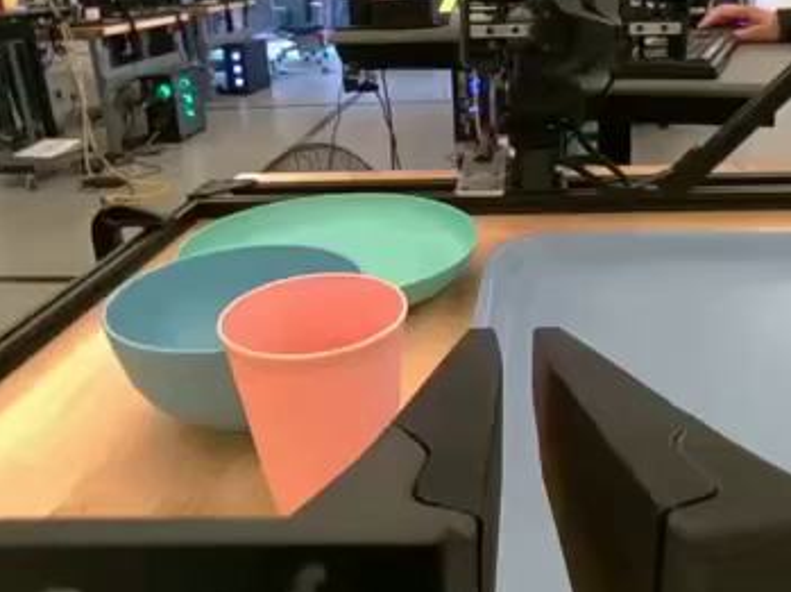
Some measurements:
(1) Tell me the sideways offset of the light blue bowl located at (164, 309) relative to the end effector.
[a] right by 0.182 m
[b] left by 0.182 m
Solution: [b] left by 0.182 m
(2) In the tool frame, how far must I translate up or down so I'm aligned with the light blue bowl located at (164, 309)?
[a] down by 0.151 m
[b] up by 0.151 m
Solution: [a] down by 0.151 m
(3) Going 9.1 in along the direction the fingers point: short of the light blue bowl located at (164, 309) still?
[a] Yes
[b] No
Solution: [a] Yes
